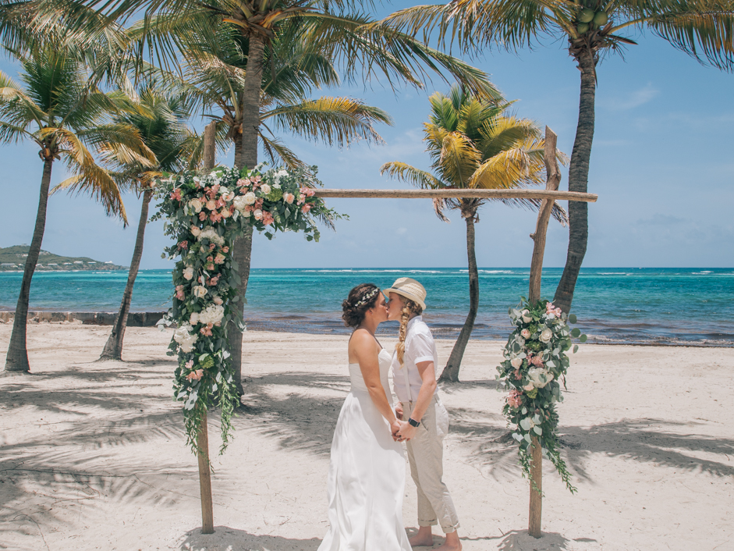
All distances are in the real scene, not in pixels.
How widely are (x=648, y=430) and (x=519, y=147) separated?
176 inches

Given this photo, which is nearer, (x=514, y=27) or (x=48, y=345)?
(x=514, y=27)

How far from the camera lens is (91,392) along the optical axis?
8017 millimetres

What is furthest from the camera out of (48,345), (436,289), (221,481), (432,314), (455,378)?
(436,289)

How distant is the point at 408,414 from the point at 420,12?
5242 millimetres

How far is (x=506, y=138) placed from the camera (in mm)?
9631

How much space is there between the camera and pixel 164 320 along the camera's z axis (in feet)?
12.1

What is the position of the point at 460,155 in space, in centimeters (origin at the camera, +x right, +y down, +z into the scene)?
(165, -214, 939)

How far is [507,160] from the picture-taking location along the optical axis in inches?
336

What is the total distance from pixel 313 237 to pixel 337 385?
6406mm

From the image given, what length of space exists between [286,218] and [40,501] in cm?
312

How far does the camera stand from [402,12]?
6.73 m

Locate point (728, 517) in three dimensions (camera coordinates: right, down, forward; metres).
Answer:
(2.94, 1.98, 4.41)

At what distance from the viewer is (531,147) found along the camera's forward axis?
9042mm

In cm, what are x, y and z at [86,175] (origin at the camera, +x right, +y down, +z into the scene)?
(-566, -200, 996)

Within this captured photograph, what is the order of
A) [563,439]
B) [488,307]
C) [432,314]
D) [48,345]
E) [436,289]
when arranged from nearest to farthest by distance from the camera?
[563,439] < [48,345] < [432,314] < [488,307] < [436,289]

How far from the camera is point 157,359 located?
1272 cm

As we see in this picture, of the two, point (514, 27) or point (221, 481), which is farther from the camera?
point (514, 27)

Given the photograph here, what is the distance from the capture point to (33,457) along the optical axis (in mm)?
4944

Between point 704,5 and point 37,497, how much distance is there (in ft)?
26.3

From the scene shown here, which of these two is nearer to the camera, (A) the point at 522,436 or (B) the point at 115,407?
(A) the point at 522,436

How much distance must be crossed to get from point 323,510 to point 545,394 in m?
2.06

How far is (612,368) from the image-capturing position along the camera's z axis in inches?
470
